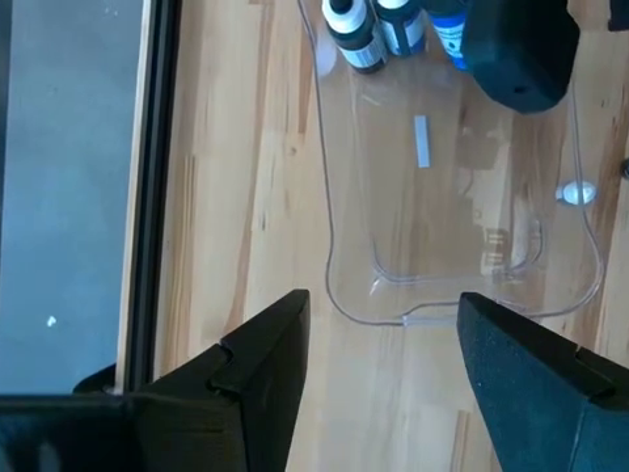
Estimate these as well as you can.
Prompt: camera to the surface at (371, 75) distance pls
Response: 37.4 centimetres.

Prompt: the depth at the surface at (569, 98)?
Response: 32.4 centimetres.

Prompt: What depth would a depth sensor at the camera report for the surface at (80, 62)?
Response: 155.7 centimetres.

Prompt: Estimate how far from the lens the surface at (422, 147) is.
Response: 36.2 centimetres.

Prompt: What's the z-distance of the surface at (95, 109) from the camera?
Response: 154.2 centimetres.

Prompt: So how far is the surface at (80, 62) from the surface at (308, 177)?
Response: 152.0 centimetres.

